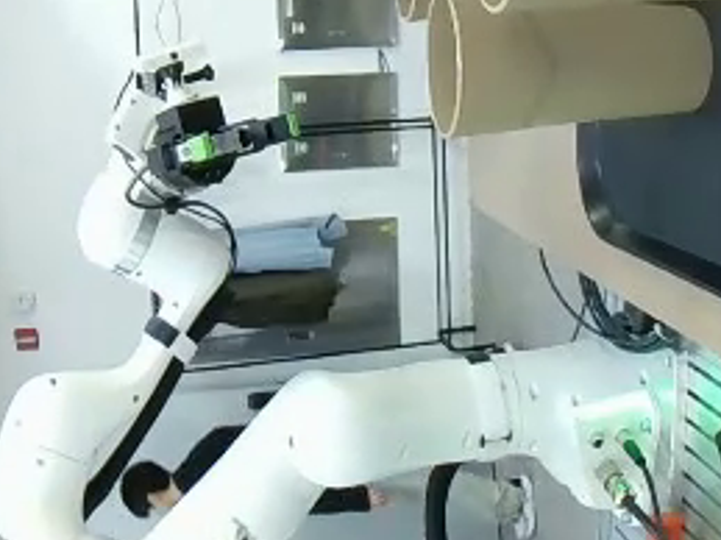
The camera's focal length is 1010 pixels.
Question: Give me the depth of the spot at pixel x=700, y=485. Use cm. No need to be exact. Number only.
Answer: 93

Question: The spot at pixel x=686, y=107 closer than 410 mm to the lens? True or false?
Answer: false

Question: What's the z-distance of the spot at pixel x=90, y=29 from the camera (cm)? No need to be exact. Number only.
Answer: 426

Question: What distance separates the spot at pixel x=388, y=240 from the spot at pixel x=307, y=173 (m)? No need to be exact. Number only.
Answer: 0.45

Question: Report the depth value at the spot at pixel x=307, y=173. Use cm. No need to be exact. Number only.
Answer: 432

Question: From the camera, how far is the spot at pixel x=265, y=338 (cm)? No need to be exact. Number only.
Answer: 443

